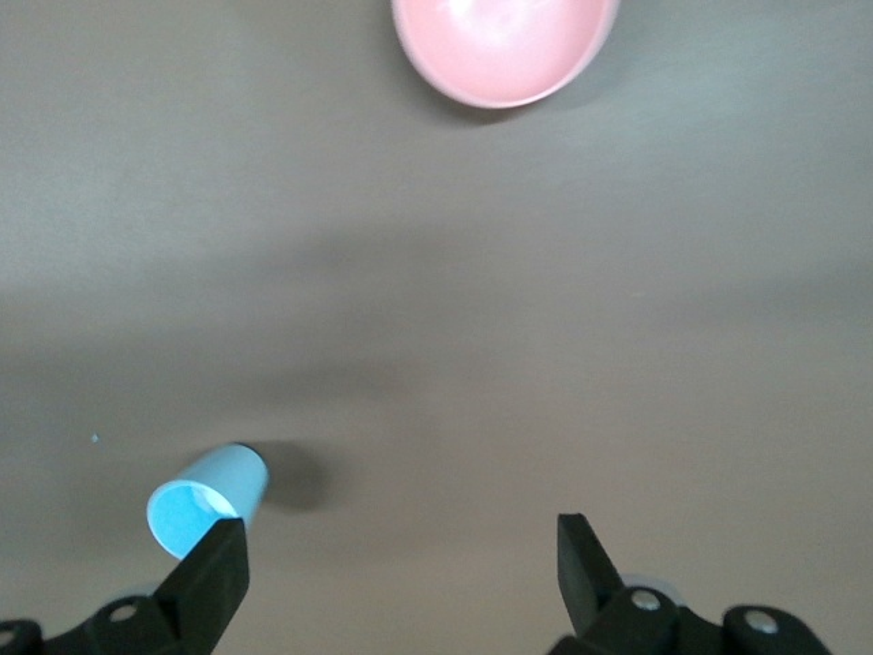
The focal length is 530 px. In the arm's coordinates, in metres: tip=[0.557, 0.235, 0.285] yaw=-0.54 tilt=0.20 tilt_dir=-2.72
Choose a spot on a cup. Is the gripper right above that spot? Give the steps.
Cup: pixel (223, 485)
Spot straight below the gripper: (462, 308)
Offset right in the image: about -0.184 m
Offset up in the image: about -0.128 m
Image right, in the arm's axes = (cos(yaw), sin(yaw)) = (cos(-0.54), sin(-0.54)) = (0.858, -0.514)
Image up, in the arm's axes = (-sin(yaw), cos(yaw)) = (0.514, 0.858)
Move = offset right * image right + offset up * image up = -0.184 * (0.858, -0.514) + (-0.128) * (0.514, 0.858) = (-0.224, -0.015) m
New position = tip + move = (0.557, 0.235) + (-0.224, -0.015) = (0.333, 0.220) m
Distance to move = sqrt((-0.224)^2 + (-0.015)^2) = 0.225 m
Lined up (within 0.02 m)? 0.225 >= 0.02, so no
